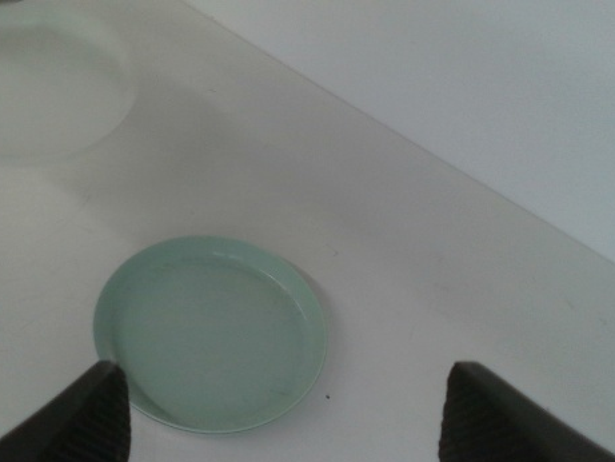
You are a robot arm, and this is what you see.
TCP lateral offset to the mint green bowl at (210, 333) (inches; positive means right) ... -2
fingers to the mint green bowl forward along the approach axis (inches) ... 13
